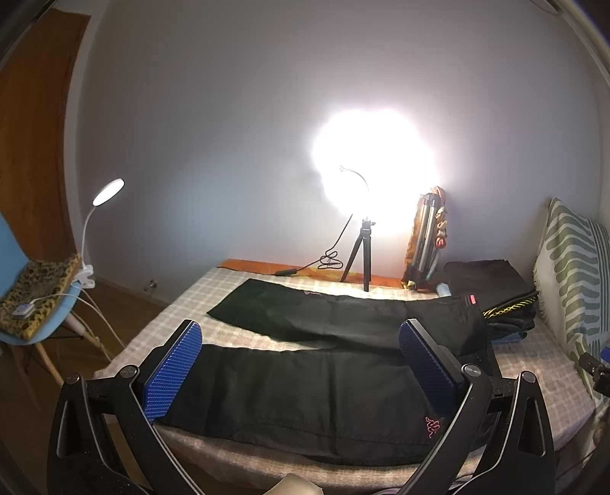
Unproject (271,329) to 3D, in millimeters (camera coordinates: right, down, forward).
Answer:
(-64, 164, 473)

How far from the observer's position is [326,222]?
2.284ft

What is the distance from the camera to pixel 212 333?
0.46 metres

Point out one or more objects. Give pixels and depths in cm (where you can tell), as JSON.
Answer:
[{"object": "black pants", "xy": [305, 396], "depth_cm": 32.5}, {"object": "clip lamp", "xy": [108, 192], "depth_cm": 41.9}, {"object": "blue chair", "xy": [56, 320]}]

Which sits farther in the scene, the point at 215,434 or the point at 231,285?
the point at 231,285

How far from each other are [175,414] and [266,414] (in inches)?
5.76

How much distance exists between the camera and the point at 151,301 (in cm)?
105.6

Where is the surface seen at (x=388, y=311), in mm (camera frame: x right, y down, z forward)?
(215, 146, 539)

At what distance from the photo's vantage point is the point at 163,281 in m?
0.98

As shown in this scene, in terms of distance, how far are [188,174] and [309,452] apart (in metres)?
0.86

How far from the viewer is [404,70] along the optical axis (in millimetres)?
470

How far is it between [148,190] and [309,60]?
2.596ft

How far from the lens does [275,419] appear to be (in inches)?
11.10

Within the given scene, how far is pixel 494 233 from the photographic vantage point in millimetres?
592

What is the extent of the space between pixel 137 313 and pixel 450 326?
1.32 metres

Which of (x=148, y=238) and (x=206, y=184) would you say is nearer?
(x=206, y=184)

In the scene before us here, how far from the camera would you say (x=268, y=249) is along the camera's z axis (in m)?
0.78

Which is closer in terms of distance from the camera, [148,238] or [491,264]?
[491,264]
